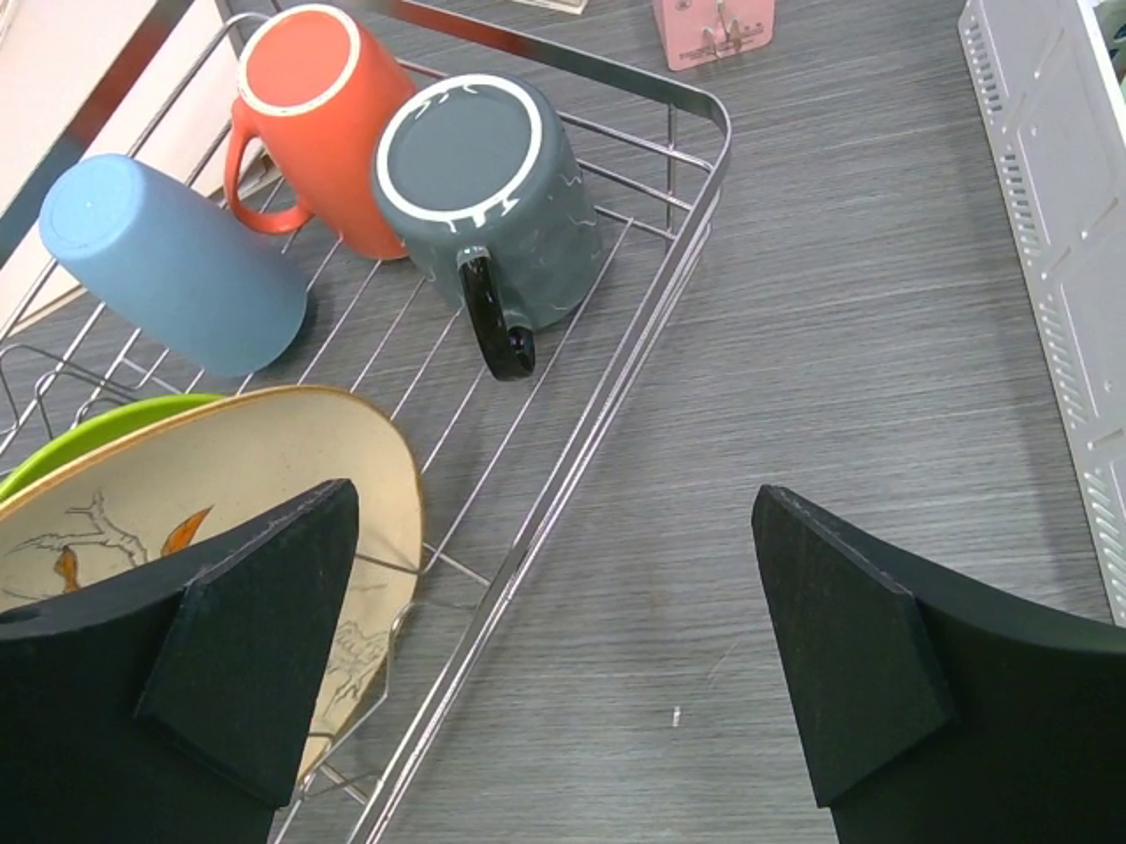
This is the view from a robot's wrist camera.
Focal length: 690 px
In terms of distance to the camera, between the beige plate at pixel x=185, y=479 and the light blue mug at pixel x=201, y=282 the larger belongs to the light blue mug.
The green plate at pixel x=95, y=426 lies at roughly 9 inches from the camera.
